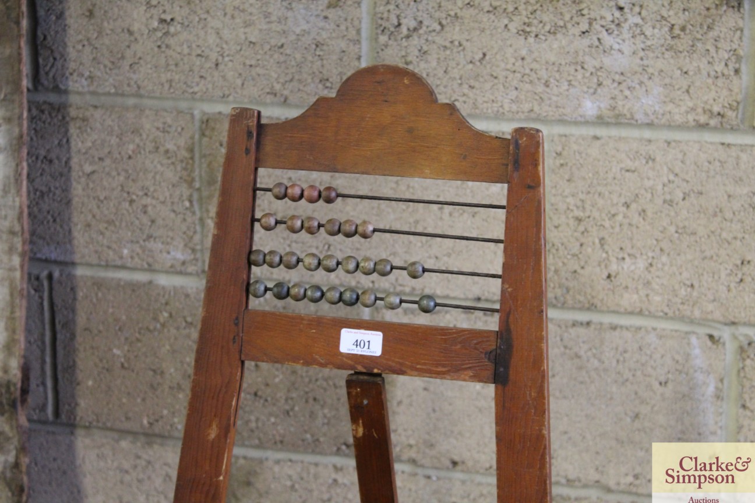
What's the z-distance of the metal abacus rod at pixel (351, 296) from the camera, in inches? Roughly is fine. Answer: 49
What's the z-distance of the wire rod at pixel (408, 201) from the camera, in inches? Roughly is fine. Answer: 49
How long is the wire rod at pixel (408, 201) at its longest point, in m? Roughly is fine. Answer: 0.27
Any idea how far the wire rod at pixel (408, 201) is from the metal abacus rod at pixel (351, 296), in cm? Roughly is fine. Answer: 12
